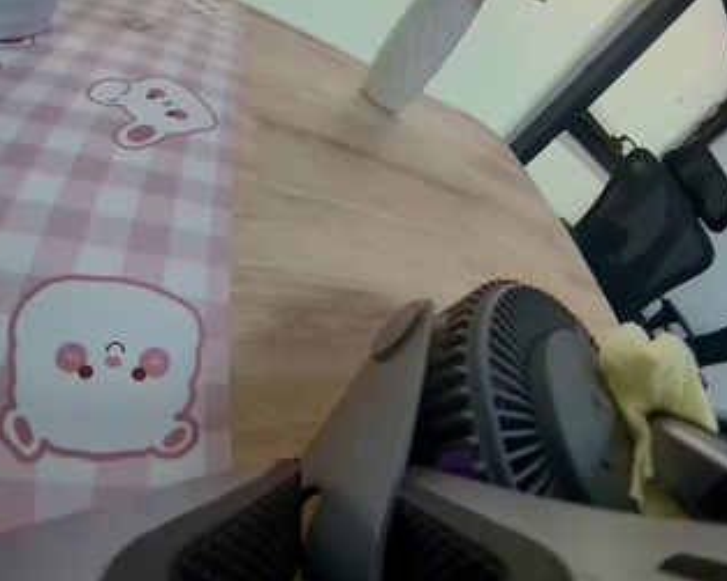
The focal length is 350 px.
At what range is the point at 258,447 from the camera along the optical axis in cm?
13.1

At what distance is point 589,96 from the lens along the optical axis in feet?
3.301

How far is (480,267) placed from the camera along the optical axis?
322 mm

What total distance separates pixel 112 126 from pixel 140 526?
21.7 cm

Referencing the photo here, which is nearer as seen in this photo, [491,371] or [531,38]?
[491,371]

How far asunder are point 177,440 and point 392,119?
414mm

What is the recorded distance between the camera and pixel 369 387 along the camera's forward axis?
11.5 centimetres

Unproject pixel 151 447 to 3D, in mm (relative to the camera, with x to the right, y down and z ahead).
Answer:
(-77, 58, 108)

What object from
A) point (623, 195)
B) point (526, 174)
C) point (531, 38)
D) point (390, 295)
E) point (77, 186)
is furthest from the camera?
point (623, 195)

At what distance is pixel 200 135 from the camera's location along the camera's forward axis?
0.208 metres

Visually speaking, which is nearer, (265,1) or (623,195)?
(265,1)

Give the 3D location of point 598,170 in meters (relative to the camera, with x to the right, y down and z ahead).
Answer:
(1.060, -0.536, 1.393)

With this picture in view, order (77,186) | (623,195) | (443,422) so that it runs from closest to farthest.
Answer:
(443,422) < (77,186) < (623,195)

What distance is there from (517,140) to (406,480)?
136.9 cm

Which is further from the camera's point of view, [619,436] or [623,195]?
[623,195]

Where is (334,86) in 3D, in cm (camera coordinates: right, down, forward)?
(-3.0, -23.9, 37.5)

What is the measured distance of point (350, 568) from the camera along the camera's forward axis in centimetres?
8.2

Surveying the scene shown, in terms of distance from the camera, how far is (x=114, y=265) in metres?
0.133

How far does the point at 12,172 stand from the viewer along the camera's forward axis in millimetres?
120

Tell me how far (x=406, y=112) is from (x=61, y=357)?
48.3 centimetres

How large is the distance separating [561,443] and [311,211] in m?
0.191

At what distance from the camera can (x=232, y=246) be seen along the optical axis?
0.177 meters
